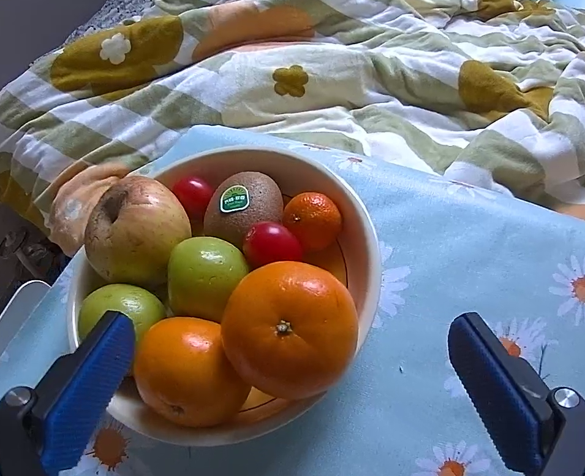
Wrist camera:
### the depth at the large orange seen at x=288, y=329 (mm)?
Looks like 138 mm.

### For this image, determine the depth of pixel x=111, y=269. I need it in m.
Close to 0.201 m.

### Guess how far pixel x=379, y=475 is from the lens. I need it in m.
Pixel x=379, y=475 sits about 0.161 m away.

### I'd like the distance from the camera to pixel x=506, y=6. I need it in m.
Roughly 0.707 m from the viewpoint.

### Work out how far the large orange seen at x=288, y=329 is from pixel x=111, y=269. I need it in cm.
12.1 cm

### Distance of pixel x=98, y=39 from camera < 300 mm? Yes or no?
No.

